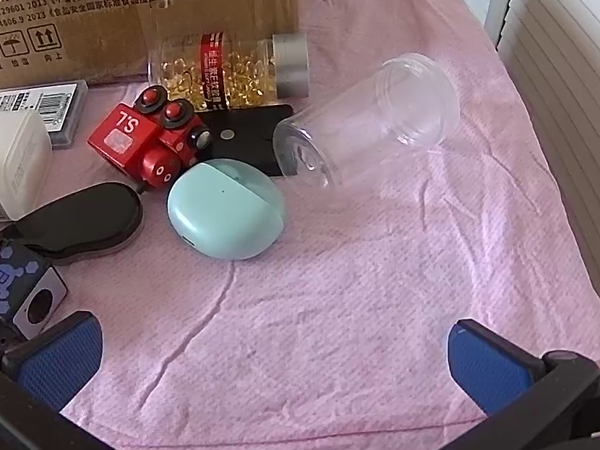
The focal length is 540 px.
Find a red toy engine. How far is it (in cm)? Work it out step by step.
Pixel: (156, 138)
Edges: (124, 173), (181, 99)
Size in pixels = sqrt((181 - 124)**2 + (173 - 99)**2) = 93 px
Physical size ~ 4.8 cm
Depth = focal length * physical size / size in pixels = 540 * 4.8 / 93 = 27.9 cm
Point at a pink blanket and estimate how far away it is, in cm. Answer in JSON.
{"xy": [304, 354], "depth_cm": 22.5}
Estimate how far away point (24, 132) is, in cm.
27.3
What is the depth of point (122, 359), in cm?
22.5
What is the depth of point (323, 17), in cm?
39.8
